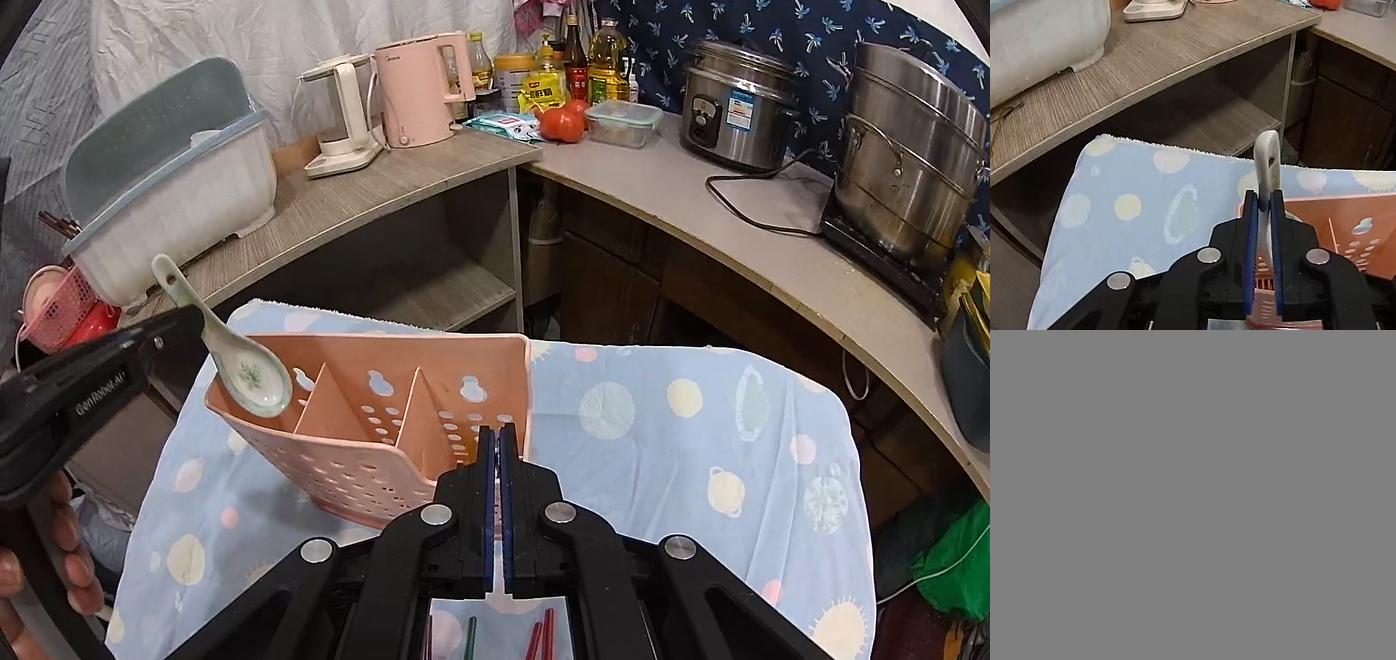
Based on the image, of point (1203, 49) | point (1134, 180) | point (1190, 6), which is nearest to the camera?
point (1134, 180)

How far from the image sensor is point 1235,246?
92 mm

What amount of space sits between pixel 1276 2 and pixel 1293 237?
71.0 centimetres

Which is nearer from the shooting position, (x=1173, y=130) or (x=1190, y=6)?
(x=1190, y=6)

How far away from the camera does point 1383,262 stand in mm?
206

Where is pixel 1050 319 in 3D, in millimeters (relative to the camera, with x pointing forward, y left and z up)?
(266, 165, -172)

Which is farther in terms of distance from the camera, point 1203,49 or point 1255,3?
point 1255,3

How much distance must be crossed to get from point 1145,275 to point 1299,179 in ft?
0.683

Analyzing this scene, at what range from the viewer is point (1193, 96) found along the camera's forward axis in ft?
3.160

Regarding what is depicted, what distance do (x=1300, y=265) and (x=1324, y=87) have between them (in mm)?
849

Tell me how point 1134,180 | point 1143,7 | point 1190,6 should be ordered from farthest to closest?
point 1190,6
point 1143,7
point 1134,180

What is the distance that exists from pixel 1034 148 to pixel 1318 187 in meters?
0.372

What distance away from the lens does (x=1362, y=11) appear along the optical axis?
2.052 ft

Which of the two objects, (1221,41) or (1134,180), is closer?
(1134,180)

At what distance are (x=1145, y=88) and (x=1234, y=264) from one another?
38.0 centimetres

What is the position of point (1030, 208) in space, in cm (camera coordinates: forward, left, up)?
(61.9, 38.8, -11.2)

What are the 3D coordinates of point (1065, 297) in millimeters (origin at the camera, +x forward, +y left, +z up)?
(283, 148, -149)

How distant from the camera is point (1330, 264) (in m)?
0.073

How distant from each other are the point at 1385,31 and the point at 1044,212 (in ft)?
3.190

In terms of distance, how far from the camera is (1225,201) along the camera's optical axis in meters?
0.341

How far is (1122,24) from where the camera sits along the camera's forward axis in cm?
60.0

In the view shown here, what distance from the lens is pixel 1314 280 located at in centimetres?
7.3

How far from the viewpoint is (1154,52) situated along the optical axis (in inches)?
19.53
